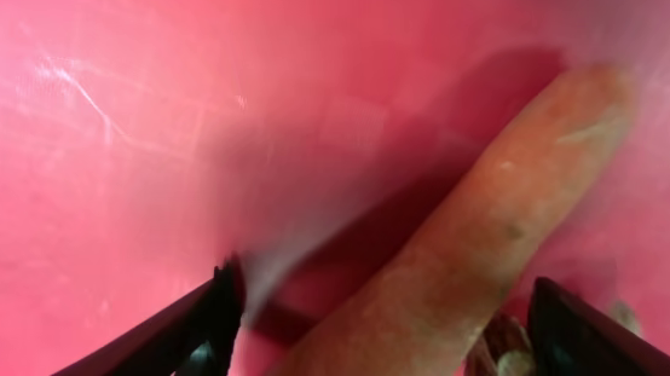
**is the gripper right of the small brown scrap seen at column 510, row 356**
No

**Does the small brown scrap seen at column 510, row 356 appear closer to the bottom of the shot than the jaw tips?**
Yes

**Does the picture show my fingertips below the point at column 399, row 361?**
No

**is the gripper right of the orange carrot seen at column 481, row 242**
No

